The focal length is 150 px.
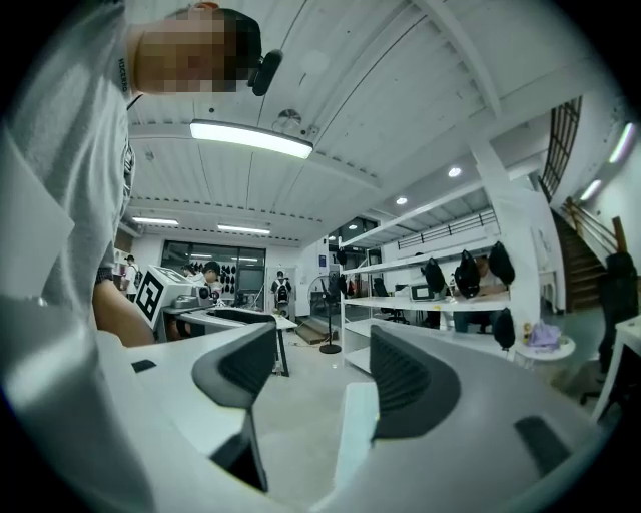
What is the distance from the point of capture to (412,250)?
6.613 metres

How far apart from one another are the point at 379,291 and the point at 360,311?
2.369 m

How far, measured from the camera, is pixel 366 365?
1653mm

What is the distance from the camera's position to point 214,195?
2.447 m

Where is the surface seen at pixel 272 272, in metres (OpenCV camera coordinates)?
(-1.584, 0.586, 4.744)

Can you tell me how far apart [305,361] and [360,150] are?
10.457 feet

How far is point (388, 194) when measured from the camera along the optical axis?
88.16 inches

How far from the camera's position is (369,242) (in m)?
2.217

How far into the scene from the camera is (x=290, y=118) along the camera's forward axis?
3.059 feet

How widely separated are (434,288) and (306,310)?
14.068 ft

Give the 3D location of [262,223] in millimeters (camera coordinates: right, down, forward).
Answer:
(-1569, -795, 3837)

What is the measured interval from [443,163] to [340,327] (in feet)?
11.321

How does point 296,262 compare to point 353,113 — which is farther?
point 296,262

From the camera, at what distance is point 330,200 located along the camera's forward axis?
2948 mm

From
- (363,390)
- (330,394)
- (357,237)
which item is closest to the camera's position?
(363,390)

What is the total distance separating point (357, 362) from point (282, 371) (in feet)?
3.300

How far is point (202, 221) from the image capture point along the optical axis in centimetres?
344.6

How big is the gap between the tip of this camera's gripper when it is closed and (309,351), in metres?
3.003

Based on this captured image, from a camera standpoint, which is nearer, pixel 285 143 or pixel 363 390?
pixel 363 390

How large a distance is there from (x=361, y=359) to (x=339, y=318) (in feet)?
8.459

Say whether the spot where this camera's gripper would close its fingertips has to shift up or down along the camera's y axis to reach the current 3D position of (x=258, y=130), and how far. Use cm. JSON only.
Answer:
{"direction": "up", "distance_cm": 112.2}

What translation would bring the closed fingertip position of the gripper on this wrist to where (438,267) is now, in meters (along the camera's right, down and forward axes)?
(0.912, 0.049, 0.907)

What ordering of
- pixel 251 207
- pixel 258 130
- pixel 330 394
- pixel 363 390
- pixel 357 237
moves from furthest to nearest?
1. pixel 251 207
2. pixel 357 237
3. pixel 330 394
4. pixel 258 130
5. pixel 363 390

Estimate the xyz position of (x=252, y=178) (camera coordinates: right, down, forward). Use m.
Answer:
(-1.102, -1.197, 2.155)

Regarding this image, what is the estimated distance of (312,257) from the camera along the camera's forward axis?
5432 mm

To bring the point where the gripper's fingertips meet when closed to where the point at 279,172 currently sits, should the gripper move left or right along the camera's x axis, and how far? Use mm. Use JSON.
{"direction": "left", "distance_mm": 629}

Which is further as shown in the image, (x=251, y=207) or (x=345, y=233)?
(x=345, y=233)
